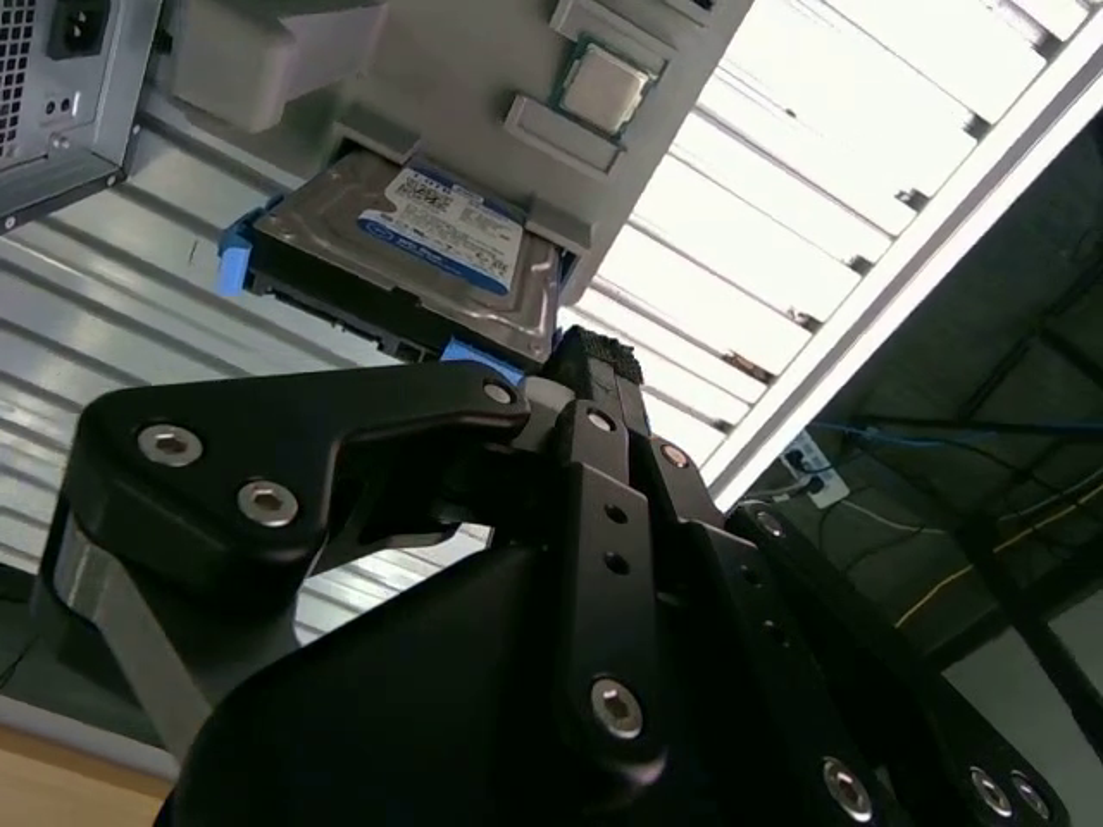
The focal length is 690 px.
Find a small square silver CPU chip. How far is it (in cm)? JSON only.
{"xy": [604, 95], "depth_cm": 30.9}
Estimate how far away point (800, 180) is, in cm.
34.2
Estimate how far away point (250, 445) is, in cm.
7.8
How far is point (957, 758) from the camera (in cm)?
8.0
